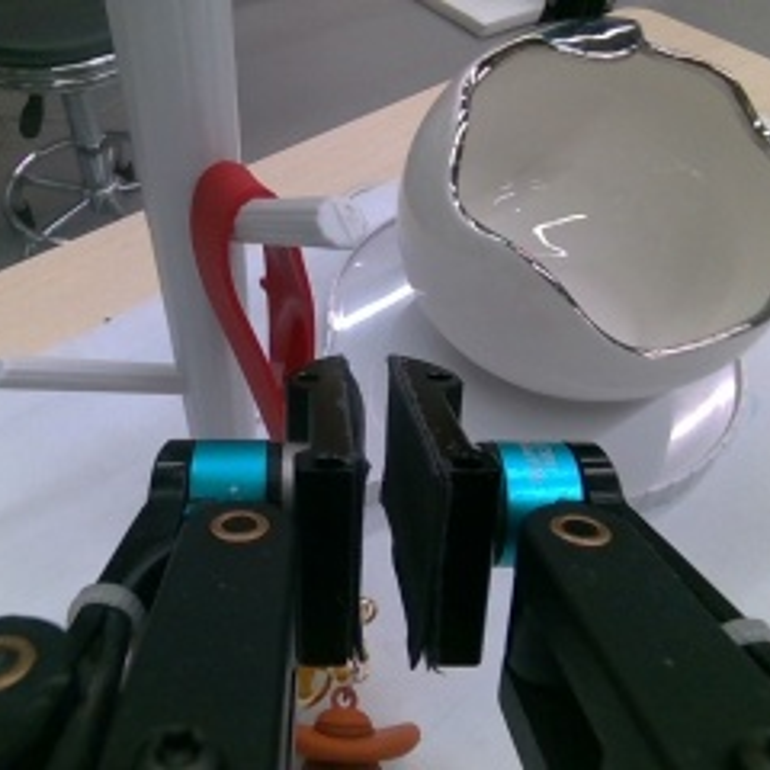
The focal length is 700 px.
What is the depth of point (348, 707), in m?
0.187
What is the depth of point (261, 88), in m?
1.650
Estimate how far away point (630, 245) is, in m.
0.269
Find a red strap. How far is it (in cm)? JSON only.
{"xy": [229, 187], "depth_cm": 12.1}
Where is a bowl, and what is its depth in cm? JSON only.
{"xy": [607, 200], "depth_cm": 27.5}
